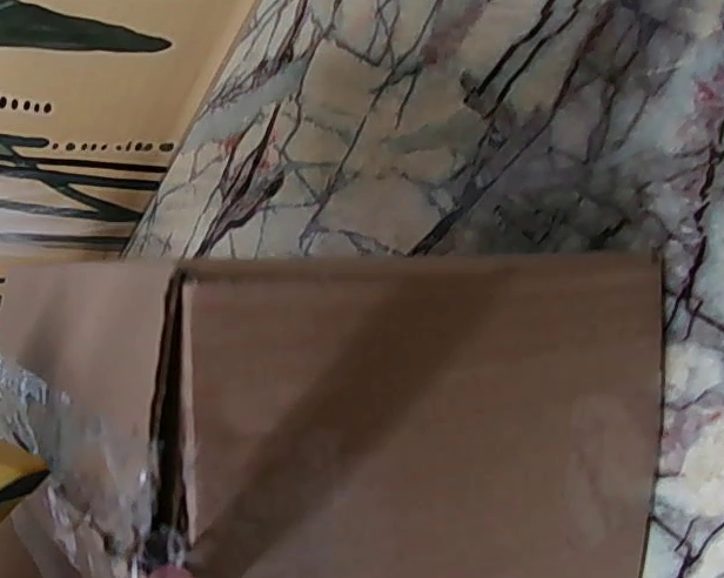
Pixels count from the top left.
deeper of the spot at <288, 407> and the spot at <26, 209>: The spot at <26, 209>
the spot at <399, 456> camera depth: 187 mm
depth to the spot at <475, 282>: 201 mm
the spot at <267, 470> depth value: 171 mm
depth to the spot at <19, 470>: 201 mm
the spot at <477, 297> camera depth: 201 mm
